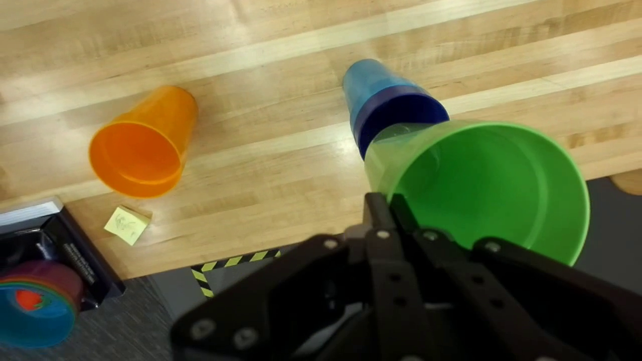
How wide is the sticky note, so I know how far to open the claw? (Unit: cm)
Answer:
5.1 cm
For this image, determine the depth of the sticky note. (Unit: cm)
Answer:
56.6 cm
